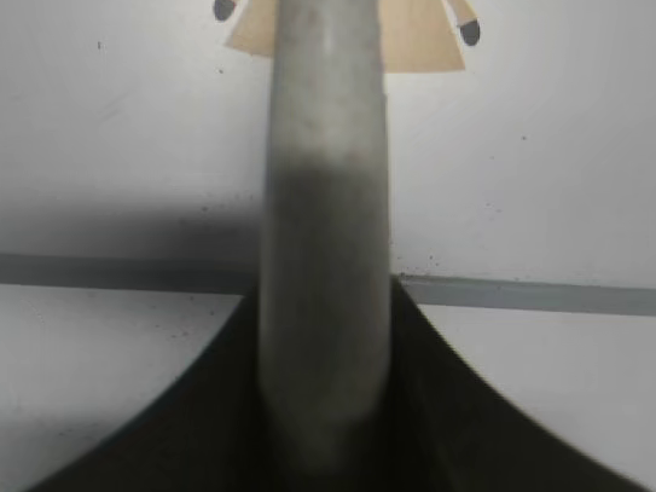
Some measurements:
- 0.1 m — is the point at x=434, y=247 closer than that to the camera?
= No.
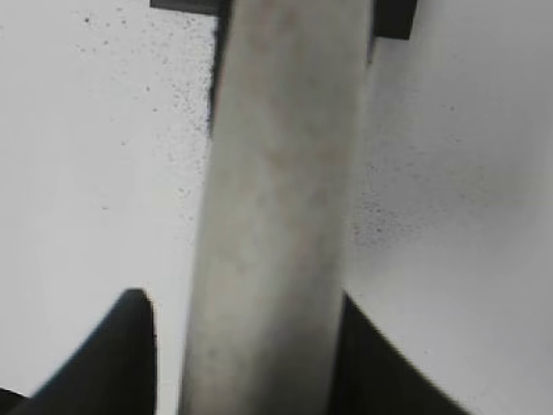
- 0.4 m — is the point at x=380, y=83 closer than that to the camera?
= Yes.
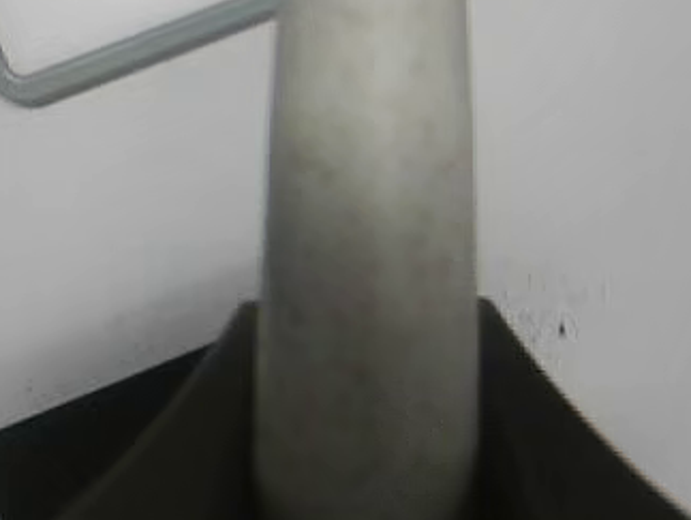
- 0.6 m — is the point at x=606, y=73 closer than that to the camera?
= Yes.
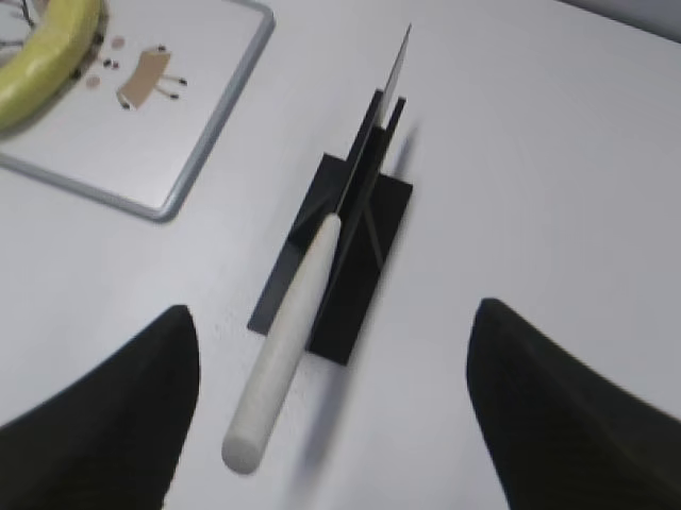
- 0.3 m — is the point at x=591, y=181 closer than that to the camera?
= No.
